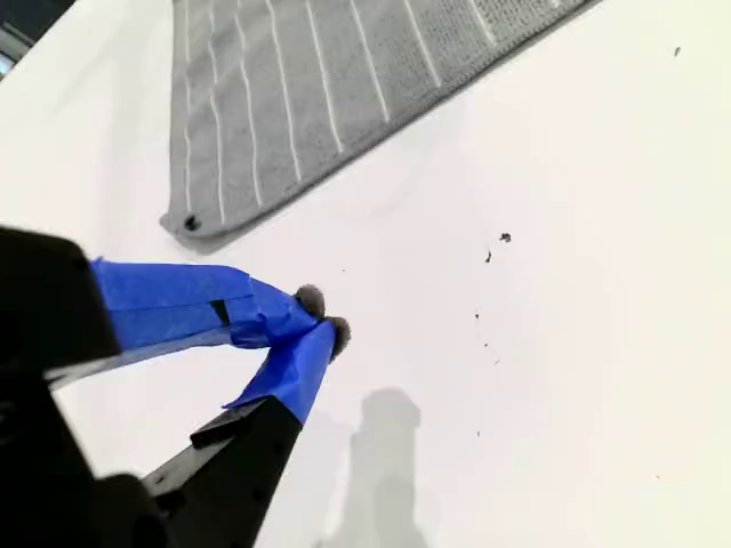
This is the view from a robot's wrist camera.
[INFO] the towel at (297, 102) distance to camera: 9.9 inches
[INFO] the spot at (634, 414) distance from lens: 5.1 inches
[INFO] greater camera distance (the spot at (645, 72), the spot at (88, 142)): the spot at (88, 142)
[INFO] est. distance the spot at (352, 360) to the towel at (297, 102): 5.4 inches
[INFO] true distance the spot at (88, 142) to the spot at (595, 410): 15.8 inches
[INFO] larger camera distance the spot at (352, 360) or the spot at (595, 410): the spot at (352, 360)
